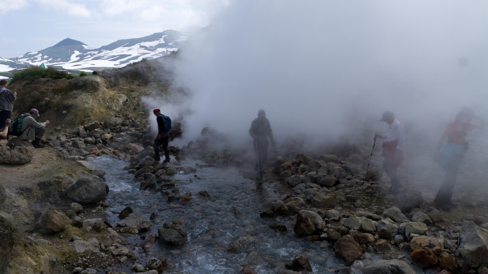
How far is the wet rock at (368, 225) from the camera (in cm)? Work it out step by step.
Opposite edges: (361, 225), (375, 225)
Real span ~ 20.2 cm
Apparent span = 375 - 361 = 14 px
Focal length ~ 320 px
Distance = focal length * real span / apparent span = 320 * 20.2 / 14 = 461.7 cm
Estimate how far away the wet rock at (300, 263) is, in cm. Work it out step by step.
Opposite edges: (290, 265), (311, 265)
Real span ~ 24.8 cm
Apparent span = 311 - 290 = 21 px
Distance = focal length * real span / apparent span = 320 * 24.8 / 21 = 377.9 cm
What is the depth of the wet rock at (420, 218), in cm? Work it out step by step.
Opposite edges: (411, 217), (432, 222)
Real span ~ 31.5 cm
Apparent span = sqrt((432 - 411)**2 + (222 - 217)**2) = 22 px
Distance = focal length * real span / apparent span = 320 * 31.5 / 22 = 458.2 cm
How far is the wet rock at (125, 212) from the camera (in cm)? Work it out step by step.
Opposite edges: (118, 217), (131, 207)
Real span ~ 28.2 cm
Apparent span = sqrt((131 - 118)**2 + (217 - 207)**2) = 16 px
Distance = focal length * real span / apparent span = 320 * 28.2 / 16 = 564.0 cm
